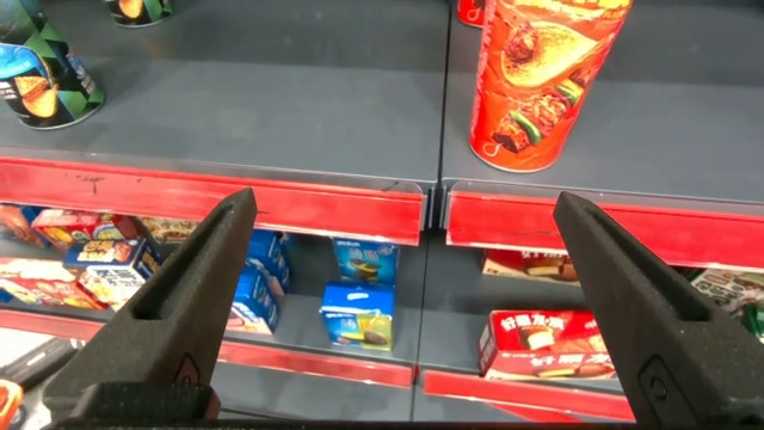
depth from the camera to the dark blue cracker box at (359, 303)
50 centimeters, roughly.
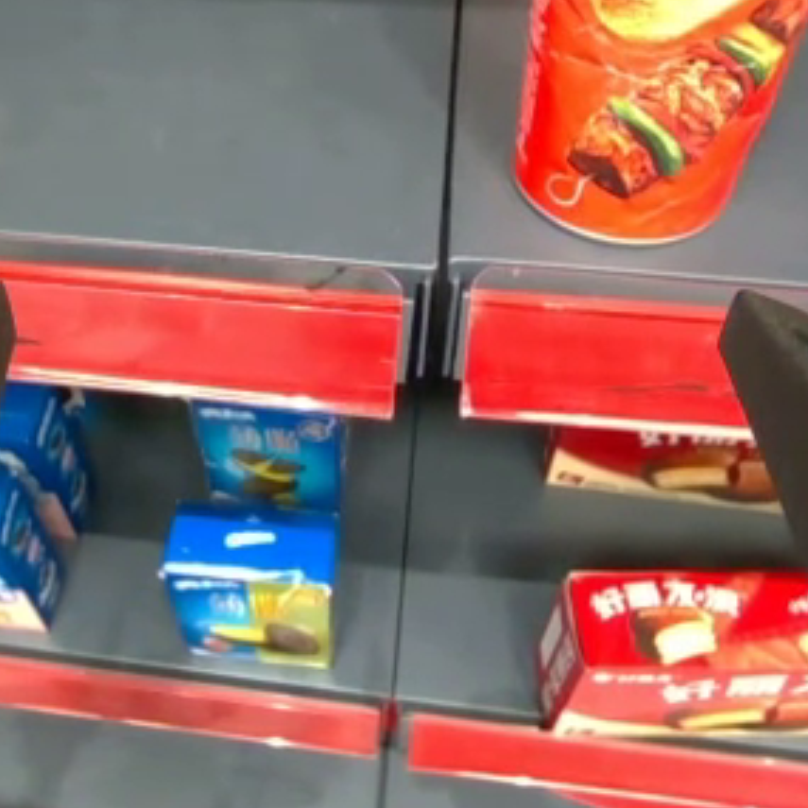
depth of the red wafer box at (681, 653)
49 centimeters, roughly.
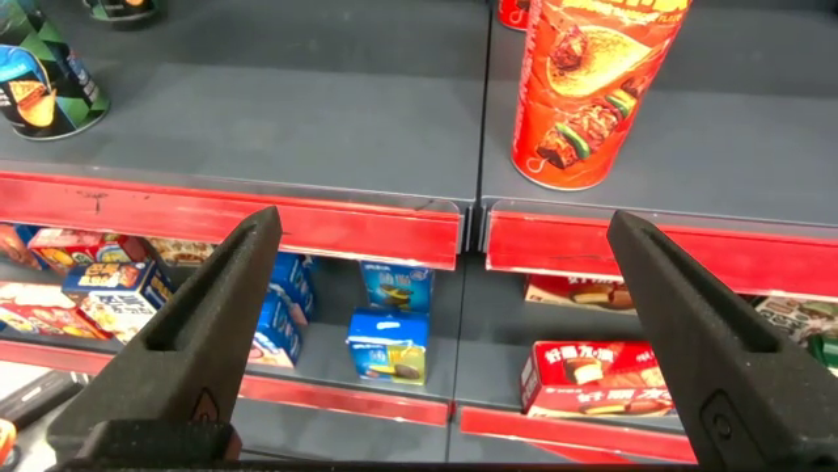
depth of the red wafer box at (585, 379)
49 centimeters, roughly.
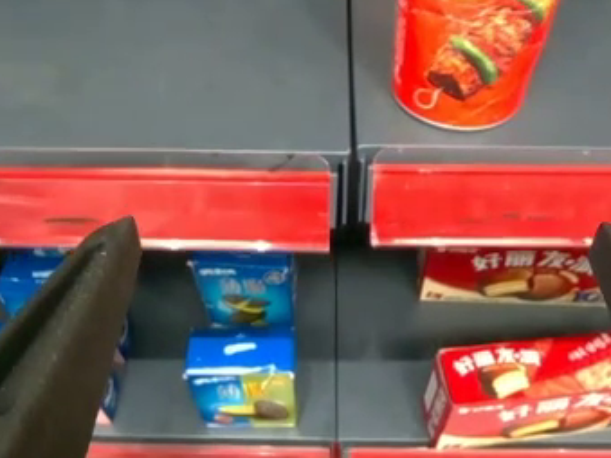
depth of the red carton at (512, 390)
51 centimeters, roughly.
